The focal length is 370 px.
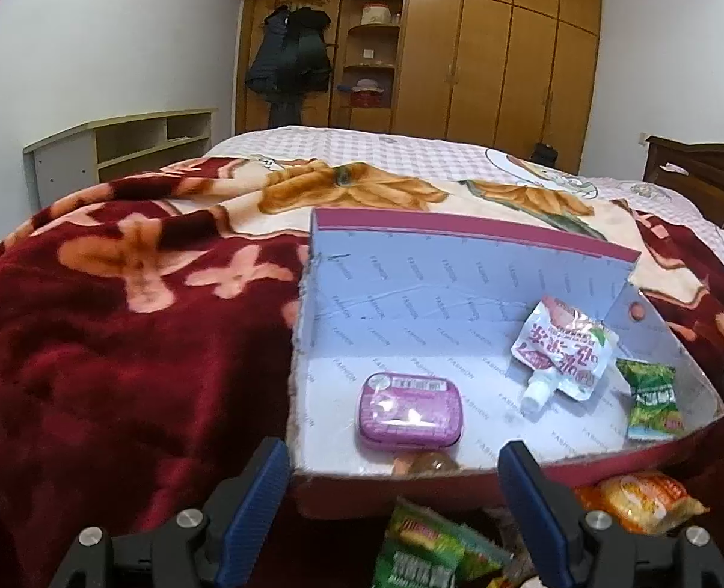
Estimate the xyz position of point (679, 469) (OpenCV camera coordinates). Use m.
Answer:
(0.225, 0.115, 0.165)

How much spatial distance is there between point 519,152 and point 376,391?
297.4 cm

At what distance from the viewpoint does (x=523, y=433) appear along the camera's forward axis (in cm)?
19.5

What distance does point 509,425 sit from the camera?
0.200 metres

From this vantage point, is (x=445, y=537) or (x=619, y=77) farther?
(x=619, y=77)

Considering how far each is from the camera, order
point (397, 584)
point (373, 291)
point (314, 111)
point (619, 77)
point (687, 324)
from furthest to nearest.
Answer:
point (314, 111)
point (619, 77)
point (687, 324)
point (373, 291)
point (397, 584)

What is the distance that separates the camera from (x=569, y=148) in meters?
2.547

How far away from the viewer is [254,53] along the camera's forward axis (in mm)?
2757

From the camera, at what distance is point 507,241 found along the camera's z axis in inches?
9.90

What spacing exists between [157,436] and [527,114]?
308.2cm

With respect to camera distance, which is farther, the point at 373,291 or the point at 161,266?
the point at 161,266

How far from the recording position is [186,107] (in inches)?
84.30

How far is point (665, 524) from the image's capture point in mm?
114

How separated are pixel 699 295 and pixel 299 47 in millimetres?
3191

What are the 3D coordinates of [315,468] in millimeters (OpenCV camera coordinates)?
(-25, 89, 174)

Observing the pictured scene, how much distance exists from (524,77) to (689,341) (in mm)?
2865

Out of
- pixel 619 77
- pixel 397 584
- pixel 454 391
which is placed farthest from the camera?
pixel 619 77

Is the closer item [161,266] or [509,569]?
[509,569]

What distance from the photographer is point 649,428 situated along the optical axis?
17.1cm

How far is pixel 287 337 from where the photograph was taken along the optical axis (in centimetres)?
25.0

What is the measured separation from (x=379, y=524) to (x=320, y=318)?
16.1 centimetres

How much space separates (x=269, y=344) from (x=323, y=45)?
10.704ft

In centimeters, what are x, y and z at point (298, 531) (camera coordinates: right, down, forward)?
(-3.2, 11.0, 14.6)
